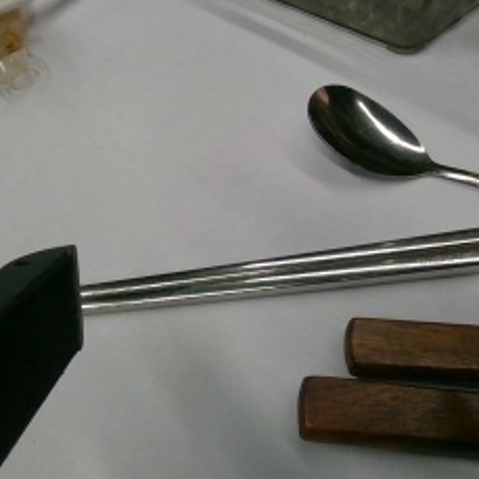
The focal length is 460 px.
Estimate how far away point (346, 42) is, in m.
0.227
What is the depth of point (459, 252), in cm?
14.2
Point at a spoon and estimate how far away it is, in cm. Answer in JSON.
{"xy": [362, 130], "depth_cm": 16.7}
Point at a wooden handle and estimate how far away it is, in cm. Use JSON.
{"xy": [356, 411], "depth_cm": 11.0}
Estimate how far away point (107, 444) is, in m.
0.124
